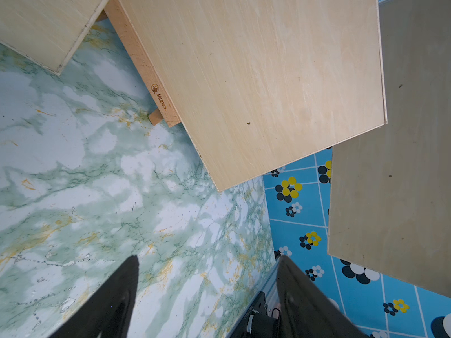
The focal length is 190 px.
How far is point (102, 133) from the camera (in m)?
0.250
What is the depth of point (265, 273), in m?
0.598
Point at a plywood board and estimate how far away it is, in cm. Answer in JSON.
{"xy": [267, 71], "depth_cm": 27.3}
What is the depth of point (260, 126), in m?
0.298
